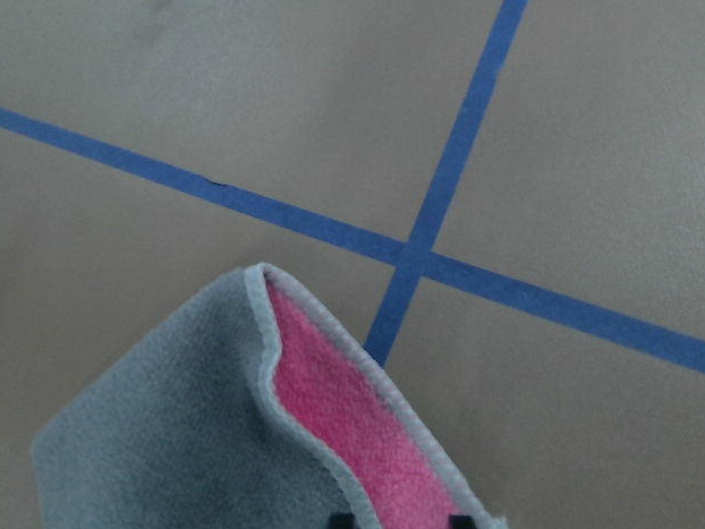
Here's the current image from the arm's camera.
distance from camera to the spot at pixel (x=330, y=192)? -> 8.4 in
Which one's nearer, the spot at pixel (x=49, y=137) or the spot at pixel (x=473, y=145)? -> the spot at pixel (x=473, y=145)
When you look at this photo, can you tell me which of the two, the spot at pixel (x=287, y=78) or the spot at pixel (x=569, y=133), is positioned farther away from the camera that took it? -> the spot at pixel (x=287, y=78)
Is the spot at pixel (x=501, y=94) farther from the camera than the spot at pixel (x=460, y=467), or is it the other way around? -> the spot at pixel (x=501, y=94)
